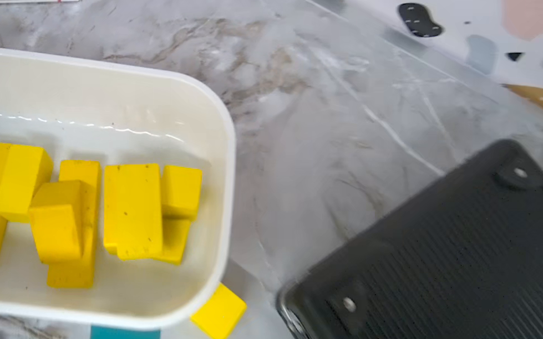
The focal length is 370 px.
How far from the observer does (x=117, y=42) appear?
33.2 cm

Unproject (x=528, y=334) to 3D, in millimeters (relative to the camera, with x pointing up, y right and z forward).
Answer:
(-95, 152, 254)

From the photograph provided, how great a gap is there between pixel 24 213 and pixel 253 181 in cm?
17.8

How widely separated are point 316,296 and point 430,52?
0.984 feet

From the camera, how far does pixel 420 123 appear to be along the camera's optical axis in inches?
14.88

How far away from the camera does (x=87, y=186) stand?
0.259m

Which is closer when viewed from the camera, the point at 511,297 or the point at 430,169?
the point at 511,297

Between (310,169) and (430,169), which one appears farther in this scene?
(430,169)

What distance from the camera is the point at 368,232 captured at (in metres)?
0.263

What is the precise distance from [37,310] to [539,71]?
47.7cm

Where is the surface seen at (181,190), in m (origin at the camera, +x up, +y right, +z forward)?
(-0.014, -0.066, 0.263)

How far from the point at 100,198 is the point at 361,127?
235mm

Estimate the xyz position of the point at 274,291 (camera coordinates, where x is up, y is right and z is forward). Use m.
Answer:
(-0.087, 0.001, 0.286)

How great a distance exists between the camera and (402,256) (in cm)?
25.4

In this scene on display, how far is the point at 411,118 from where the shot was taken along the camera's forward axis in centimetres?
37.8

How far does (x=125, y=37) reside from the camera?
1.101ft

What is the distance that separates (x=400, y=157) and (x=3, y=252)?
334 millimetres

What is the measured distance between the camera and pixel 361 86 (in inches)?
14.92

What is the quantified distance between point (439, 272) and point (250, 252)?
126 mm

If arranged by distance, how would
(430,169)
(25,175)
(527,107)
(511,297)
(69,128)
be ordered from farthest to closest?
(527,107)
(430,169)
(69,128)
(511,297)
(25,175)

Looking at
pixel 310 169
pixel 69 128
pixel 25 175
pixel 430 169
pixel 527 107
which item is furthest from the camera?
pixel 527 107

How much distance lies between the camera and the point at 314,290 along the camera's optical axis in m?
0.231

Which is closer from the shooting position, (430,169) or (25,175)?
(25,175)
